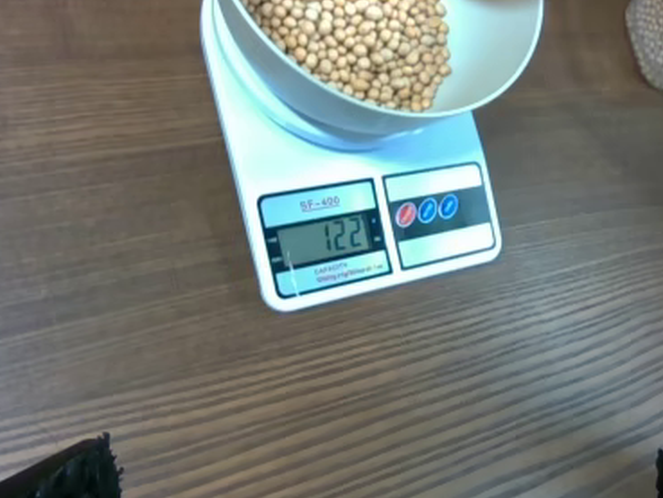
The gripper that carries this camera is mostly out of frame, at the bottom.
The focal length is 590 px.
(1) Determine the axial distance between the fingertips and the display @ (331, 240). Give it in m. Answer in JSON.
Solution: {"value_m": 0.221}
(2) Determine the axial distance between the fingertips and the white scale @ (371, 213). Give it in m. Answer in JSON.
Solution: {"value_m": 0.237}
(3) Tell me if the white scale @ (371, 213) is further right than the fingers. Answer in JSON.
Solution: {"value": false}
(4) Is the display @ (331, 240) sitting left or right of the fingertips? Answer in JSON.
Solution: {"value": "left"}
